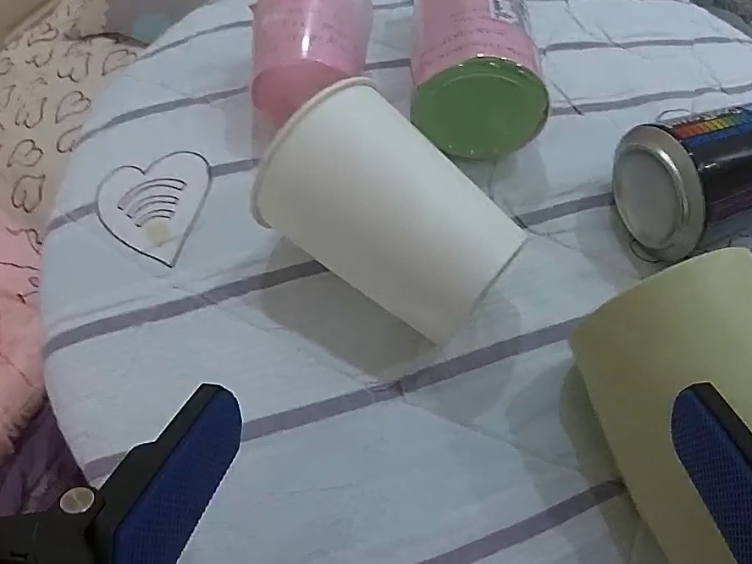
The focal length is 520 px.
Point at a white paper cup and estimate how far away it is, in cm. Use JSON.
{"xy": [378, 222], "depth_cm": 17.1}
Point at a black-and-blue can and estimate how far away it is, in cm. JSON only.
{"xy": [717, 173], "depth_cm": 20.2}
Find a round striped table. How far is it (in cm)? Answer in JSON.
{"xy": [378, 493], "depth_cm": 16.6}
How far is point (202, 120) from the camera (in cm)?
25.4
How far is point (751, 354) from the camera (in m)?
0.14
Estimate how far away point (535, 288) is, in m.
0.22
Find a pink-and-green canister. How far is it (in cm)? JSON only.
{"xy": [477, 51], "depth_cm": 21.8}
